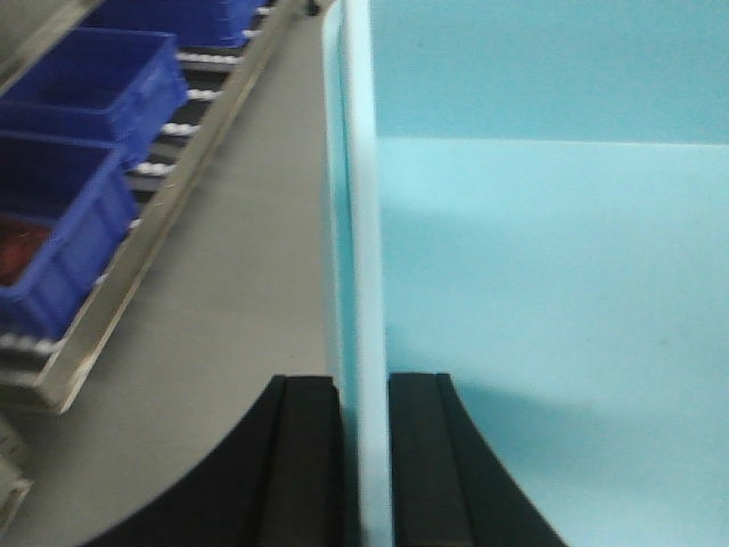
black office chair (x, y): no black office chair in this image
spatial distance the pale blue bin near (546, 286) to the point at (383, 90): 9.3cm
